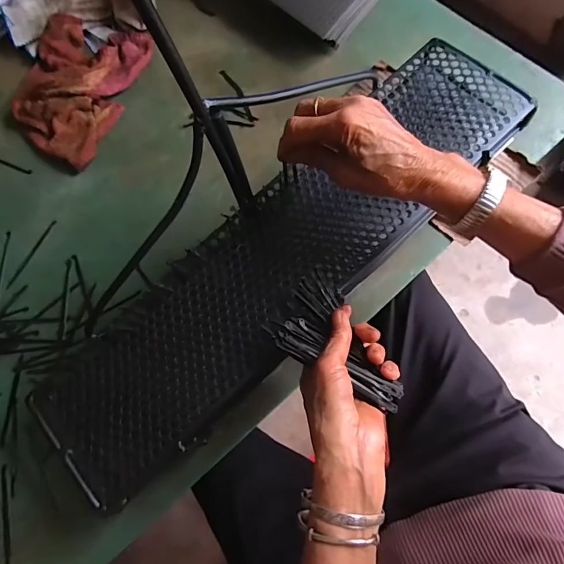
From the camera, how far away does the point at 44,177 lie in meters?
0.558

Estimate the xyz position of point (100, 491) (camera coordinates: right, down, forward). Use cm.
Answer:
(-17.0, 19.7, 36.8)

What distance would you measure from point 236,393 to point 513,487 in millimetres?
307

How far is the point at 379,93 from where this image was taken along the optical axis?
458 mm

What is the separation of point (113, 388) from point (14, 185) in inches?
14.17

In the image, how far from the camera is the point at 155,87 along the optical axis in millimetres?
576

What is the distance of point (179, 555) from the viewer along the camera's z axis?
0.898 m

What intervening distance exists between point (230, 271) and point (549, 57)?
141.9 centimetres

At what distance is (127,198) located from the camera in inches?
20.80

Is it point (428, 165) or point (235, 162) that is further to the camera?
point (235, 162)

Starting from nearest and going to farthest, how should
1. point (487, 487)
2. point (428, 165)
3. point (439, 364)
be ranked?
1. point (428, 165)
2. point (487, 487)
3. point (439, 364)

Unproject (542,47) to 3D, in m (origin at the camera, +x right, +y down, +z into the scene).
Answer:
(0.826, -0.744, 1.243)

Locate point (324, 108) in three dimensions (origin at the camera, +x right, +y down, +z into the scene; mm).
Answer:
(36, -148, 334)

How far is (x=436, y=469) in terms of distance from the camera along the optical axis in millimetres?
442

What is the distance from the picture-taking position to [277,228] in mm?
422

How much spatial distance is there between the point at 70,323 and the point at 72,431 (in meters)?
0.162

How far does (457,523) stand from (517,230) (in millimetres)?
290

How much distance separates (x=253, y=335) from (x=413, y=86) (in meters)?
0.336

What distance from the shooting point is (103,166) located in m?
0.551

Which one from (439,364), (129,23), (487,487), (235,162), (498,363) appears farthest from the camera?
(498,363)

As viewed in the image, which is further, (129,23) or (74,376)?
(129,23)

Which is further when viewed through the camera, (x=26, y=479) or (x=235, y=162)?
(x=26, y=479)

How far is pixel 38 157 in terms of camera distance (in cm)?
57.0
